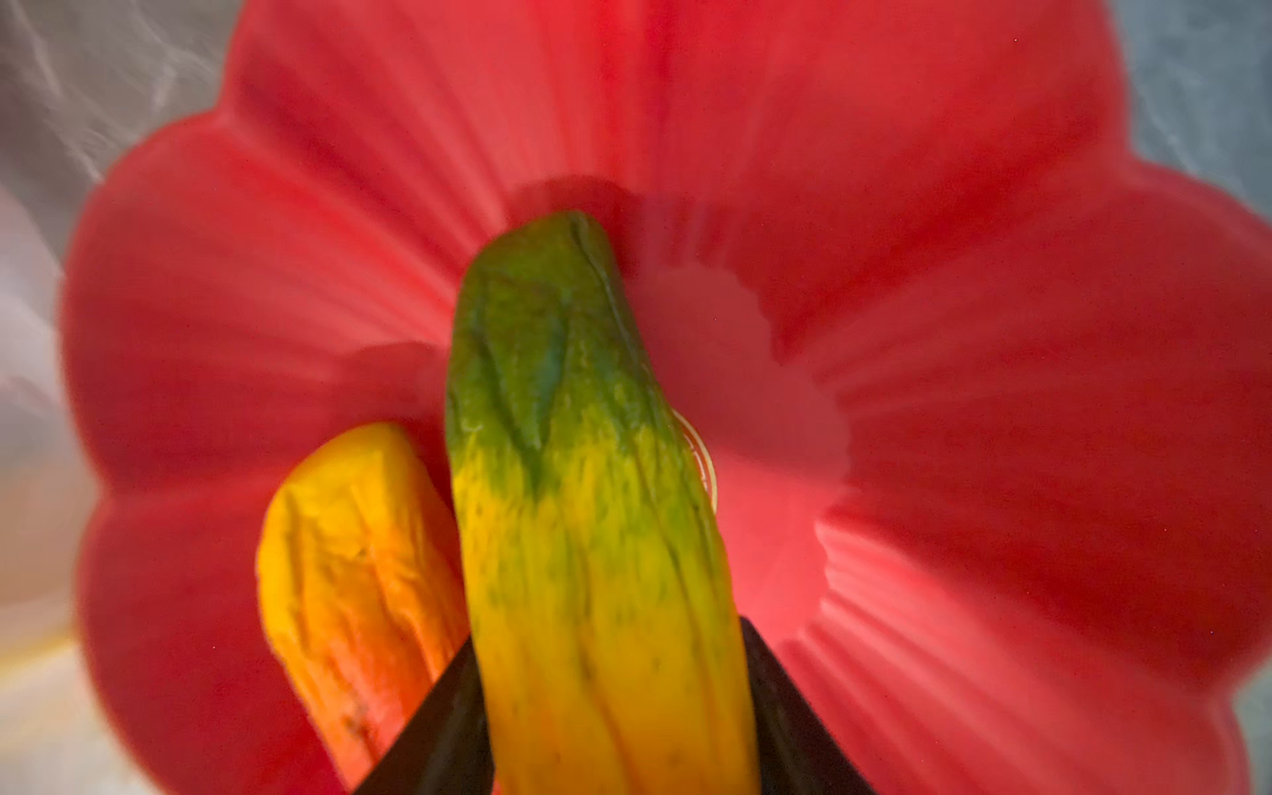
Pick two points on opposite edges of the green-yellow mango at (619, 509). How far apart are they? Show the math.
Real size ≈ 4.0 cm
Edges: (460, 537), (706, 494)
Apparent size = √((706 − 460)² + (537 − 494)²) = 250 px
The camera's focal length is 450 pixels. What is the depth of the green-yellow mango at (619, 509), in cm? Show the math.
Depth = focal length × real size ÷ apparent size = 450 × 4.0 ÷ 250 = 7.2 cm
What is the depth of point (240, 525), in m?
0.12
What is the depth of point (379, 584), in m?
0.11
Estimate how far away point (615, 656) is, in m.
0.06
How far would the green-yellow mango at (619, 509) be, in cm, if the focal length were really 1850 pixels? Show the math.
Depth = focal length × real size ÷ apparent size = 1850 × 4.0 ÷ 250 = 29.6 cm
